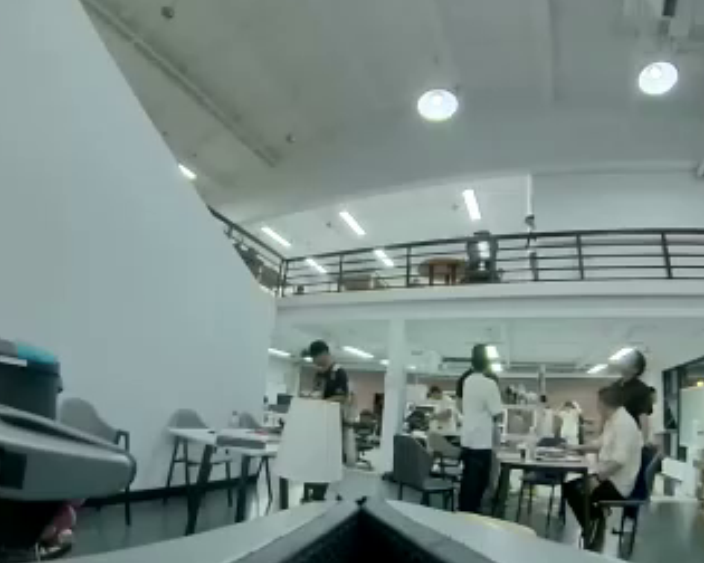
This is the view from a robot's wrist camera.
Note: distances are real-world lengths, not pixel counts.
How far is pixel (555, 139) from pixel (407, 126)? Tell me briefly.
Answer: Best guess: 2.50 meters.
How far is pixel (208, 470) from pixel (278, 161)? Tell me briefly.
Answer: Best guess: 6.60 meters.
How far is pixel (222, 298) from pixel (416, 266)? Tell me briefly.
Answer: Best guess: 3.39 meters.
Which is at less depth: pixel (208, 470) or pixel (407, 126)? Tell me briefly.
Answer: The closer one is pixel (208, 470).
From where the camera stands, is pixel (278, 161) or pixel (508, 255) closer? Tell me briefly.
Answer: Pretty sure it's pixel (508, 255).
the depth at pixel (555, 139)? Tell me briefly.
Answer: Depth: 4.84 meters.
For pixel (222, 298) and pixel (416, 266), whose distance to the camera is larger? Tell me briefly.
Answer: I'd go with pixel (416, 266).
